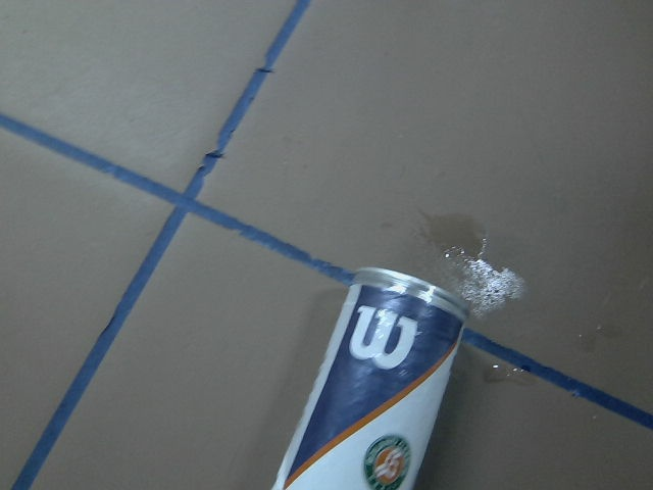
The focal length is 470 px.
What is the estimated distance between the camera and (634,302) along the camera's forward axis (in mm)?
352

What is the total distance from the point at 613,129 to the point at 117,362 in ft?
1.380

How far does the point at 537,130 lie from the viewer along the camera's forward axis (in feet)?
1.260

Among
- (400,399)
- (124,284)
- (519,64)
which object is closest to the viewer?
(400,399)

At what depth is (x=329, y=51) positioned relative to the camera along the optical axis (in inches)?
15.35

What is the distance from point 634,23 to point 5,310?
0.557 meters

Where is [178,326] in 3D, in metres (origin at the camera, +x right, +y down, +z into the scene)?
(-0.102, 0.054, 0.327)

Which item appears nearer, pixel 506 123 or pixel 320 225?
pixel 320 225

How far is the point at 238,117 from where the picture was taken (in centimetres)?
36.9

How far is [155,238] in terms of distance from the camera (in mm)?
341

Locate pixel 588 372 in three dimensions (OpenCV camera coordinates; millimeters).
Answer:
(185, 88, 336)

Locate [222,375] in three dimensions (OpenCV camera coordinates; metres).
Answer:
(-0.070, 0.086, 0.321)

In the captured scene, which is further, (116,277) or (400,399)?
(116,277)

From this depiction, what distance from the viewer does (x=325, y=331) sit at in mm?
332

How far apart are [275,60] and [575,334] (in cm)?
31.1

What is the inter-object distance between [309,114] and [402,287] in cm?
17.3

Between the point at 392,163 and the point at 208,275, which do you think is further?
the point at 392,163

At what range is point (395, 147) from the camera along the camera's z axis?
372 mm

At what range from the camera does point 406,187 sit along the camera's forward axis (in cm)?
36.4

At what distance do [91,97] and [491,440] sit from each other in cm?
38.5

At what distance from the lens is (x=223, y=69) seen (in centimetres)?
37.9

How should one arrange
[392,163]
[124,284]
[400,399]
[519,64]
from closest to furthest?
1. [400,399]
2. [124,284]
3. [392,163]
4. [519,64]

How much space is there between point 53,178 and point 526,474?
0.392 m
